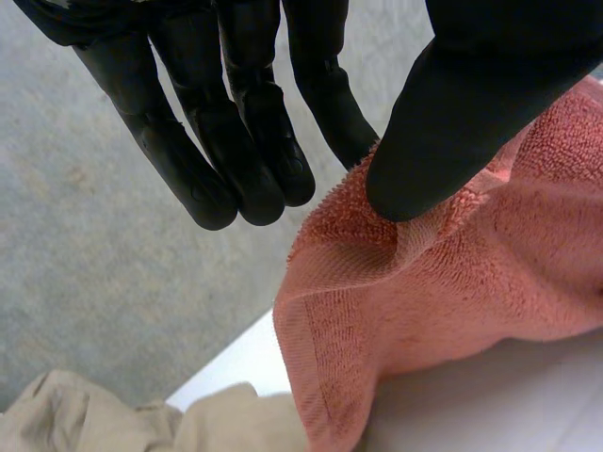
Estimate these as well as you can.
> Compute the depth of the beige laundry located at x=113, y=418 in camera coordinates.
406 mm.
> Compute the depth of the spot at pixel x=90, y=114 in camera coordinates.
596 mm.
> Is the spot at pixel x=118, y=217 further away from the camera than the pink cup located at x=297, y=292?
Not found.
